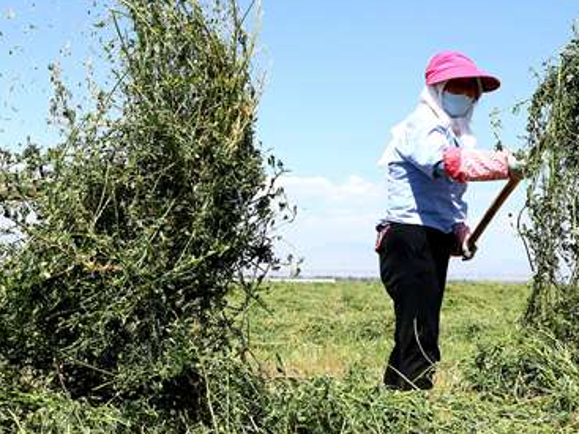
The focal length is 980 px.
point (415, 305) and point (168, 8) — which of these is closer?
point (168, 8)

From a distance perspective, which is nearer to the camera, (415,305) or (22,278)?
(22,278)

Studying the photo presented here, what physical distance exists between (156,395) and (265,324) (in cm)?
668

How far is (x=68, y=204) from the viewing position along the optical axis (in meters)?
3.79

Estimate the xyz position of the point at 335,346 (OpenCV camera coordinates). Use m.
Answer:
(0.40, 1.15, 8.73)

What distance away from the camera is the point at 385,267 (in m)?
5.14

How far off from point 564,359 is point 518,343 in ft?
0.90

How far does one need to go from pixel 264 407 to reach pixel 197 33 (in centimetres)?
156

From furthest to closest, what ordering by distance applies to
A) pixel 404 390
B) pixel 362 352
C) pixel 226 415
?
pixel 362 352
pixel 404 390
pixel 226 415

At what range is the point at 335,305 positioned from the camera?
44.4ft

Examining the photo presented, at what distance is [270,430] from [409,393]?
783 mm

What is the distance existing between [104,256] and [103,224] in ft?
0.53

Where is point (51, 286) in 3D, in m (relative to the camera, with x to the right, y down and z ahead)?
(-0.94, 0.27, 3.79)

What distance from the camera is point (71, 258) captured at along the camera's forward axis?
3.73m

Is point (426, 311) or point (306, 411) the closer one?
point (306, 411)

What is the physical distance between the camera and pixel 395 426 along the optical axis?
3.98 m

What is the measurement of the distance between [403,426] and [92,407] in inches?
50.0

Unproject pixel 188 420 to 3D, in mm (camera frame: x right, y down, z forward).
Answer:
(-404, 815, 3859)

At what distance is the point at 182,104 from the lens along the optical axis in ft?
13.1

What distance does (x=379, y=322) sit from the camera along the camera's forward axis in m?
10.4

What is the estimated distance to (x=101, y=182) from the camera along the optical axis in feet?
12.7

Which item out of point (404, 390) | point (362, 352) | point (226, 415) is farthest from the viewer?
point (362, 352)

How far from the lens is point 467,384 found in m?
5.08
